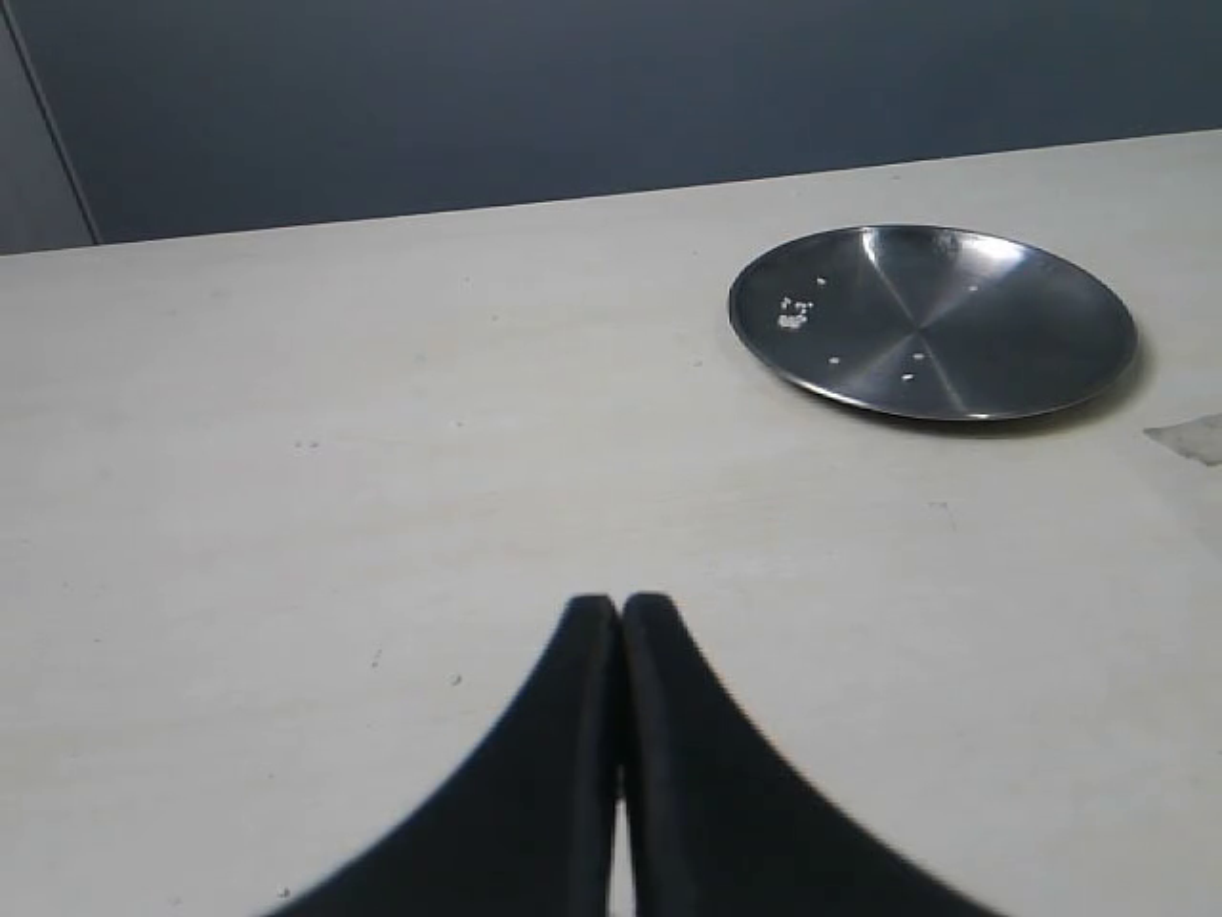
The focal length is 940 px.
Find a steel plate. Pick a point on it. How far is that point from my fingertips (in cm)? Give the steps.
Where the fingertips would meet: at (620, 666), depth ≈ 12.0 cm
Steel plate: at (936, 321), depth ≈ 49.7 cm
Forward = object depth - fingertip depth = 49.7 - 12.0 = 37.7 cm
Right of the fingertips ≈ 17.2 cm
Down from the fingertips ≈ -8.1 cm
Distance = √(forward² + right² + down²) = √(37.7² + 17.2² + (-8.1)²) = 42.2 cm
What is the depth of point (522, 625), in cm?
34.3
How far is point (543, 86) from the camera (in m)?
0.785
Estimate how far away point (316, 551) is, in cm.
37.9
